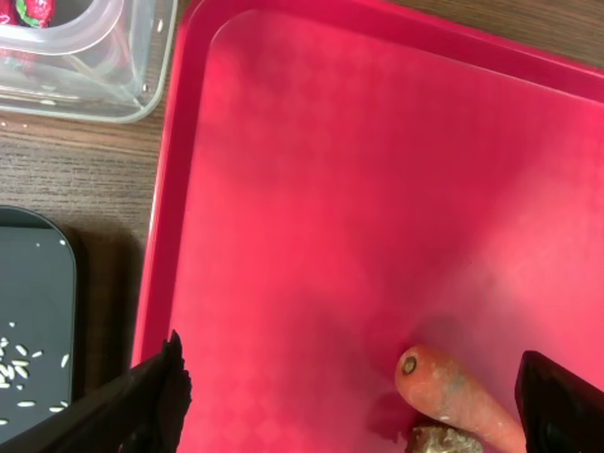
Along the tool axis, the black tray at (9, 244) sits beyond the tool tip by 10cm.
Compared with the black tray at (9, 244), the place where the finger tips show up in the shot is lower.
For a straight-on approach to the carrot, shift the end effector 5cm right and 11cm down.
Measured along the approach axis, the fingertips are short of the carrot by 9cm.
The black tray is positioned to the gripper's left.
